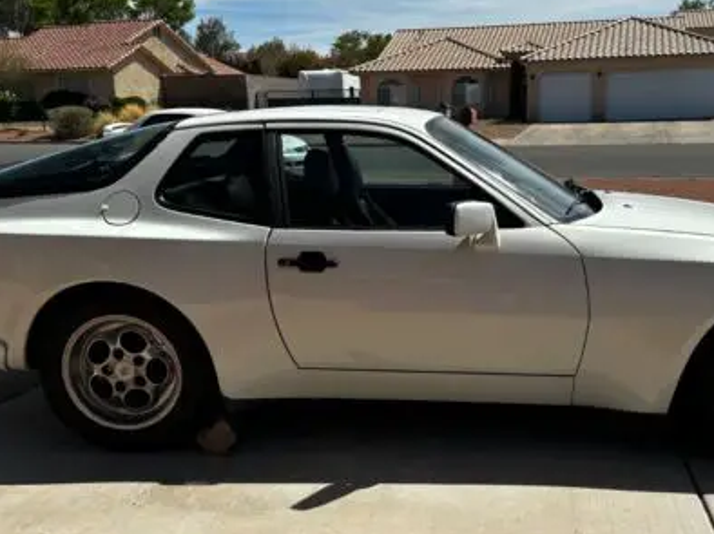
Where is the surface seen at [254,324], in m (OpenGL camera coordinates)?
(-0.44, -0.25, -4.06)

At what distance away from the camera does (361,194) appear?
436 cm

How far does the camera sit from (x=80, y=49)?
2245 inches

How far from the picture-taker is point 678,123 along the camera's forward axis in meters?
38.3

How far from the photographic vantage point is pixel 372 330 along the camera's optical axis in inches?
156

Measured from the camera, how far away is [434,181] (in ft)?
14.1

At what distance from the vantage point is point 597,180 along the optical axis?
17661mm

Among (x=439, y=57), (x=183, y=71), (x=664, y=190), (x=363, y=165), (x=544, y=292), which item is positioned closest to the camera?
(x=544, y=292)

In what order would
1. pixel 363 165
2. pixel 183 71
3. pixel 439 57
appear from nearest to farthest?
1. pixel 363 165
2. pixel 439 57
3. pixel 183 71

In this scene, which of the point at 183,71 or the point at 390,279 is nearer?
the point at 390,279

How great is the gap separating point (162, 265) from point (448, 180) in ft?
4.35

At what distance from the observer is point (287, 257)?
399cm

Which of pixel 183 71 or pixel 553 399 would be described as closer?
pixel 553 399

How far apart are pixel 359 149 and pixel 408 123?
32 centimetres

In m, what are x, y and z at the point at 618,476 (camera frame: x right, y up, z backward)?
(1.10, -0.89, -3.81)

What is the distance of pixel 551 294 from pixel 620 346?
36 centimetres

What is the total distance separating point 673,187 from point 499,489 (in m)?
13.1

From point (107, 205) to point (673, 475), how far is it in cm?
274

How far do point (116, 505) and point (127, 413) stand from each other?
2.00 ft

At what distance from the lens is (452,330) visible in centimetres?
388

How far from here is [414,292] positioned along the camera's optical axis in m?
3.88

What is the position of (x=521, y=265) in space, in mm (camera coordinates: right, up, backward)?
(673, 8, -3754)
